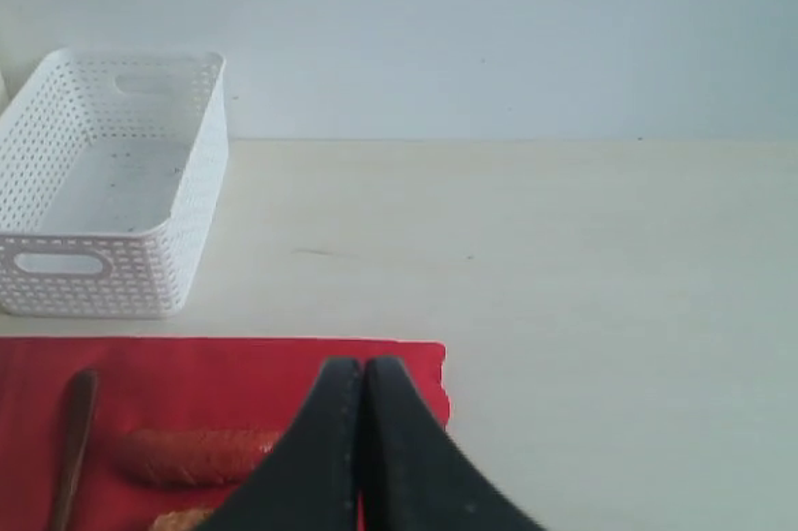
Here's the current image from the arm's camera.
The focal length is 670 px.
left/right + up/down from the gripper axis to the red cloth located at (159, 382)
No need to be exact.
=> 5 inches to the left / 7 inches down
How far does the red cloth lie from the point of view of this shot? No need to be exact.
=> Approximately 16 inches
